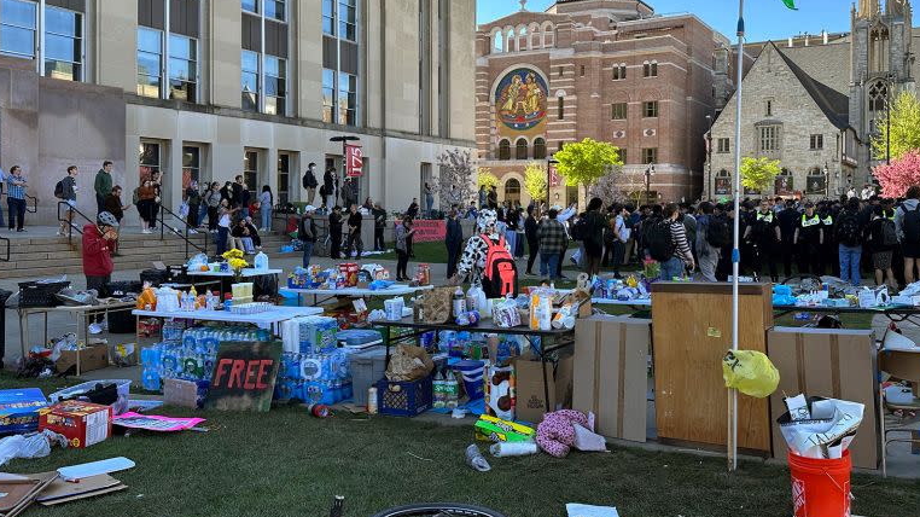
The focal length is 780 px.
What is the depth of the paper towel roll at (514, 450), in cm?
626.2
